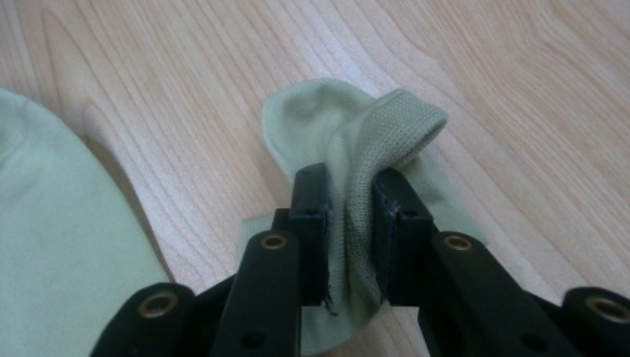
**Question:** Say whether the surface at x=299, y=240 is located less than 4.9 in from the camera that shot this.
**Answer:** yes

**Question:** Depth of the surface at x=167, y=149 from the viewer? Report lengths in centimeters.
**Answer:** roughly 12.0 cm

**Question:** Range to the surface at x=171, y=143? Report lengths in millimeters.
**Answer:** roughly 121 mm

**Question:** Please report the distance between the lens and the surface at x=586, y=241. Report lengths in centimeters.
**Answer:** roughly 11.5 cm

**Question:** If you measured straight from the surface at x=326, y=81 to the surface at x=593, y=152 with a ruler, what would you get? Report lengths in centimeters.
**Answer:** roughly 11.0 cm

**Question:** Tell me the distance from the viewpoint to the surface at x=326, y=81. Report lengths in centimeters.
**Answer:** roughly 10.0 cm

